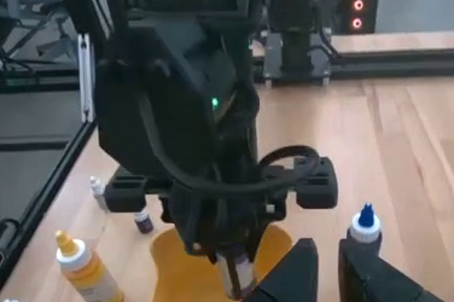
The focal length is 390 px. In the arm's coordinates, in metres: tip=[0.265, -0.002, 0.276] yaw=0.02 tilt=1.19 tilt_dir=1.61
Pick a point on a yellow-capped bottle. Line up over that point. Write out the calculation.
Yellow-capped bottle: pixel (83, 267)
Spot straight below the gripper: below the image
Offset right in the image ≈ -0.213 m
Offset up in the image ≈ 0.158 m
Image right, in the arm's axes = (cos(yaw), sin(yaw)) = (cos(0.02), sin(0.02)) = (1.000, 0.020)
Image up, in the arm's axes = (-sin(yaw), cos(yaw)) = (-0.020, 1.000)
Move = offset right × image right + offset up × image up = -0.213 × (1.000, 0.020) + 0.158 × (-0.020, 1.000) = (-0.216, 0.154) m
New position = tip + move = (0.265, -0.002) + (-0.216, 0.154) = (0.049, 0.152) m
Distance to move = √((-0.216)² + 0.154²) = 0.265 m
Already lined up (within 0.02 m)? 0.265 ≥ 0.02, so no
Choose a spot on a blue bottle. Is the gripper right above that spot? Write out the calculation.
Blue bottle: pixel (365, 231)
Spot straight below the gripper: below the image
Offset right in the image ≈ 0.053 m
Offset up in the image ≈ 0.183 m
Image right, in the arm's axes = (cos(yaw), sin(yaw)) = (cos(0.02), sin(0.02)) = (1.000, 0.020)
Image up, in the arm's axes = (-sin(yaw), cos(yaw)) = (-0.020, 1.000)
Move = offset right × image right + offset up × image up = 0.053 × (1.000, 0.020) + 0.183 × (-0.020, 1.000) = (0.049, 0.184) m
New position = tip + move = (0.265, -0.002) + (0.049, 0.184) = (0.314, 0.182) m
Distance to move = √(0.049² + 0.184²) = 0.190 m
Lined up (within 0.02 m)? 0.190 ≥ 0.02, so no
